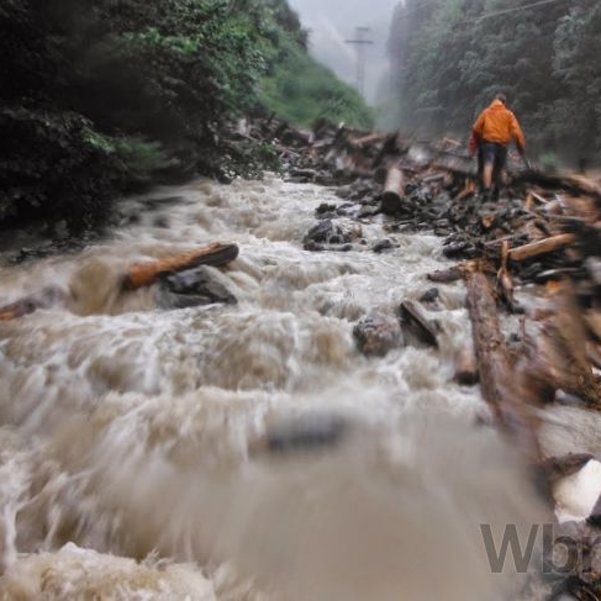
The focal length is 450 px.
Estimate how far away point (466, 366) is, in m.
3.400
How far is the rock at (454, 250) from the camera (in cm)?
580.1
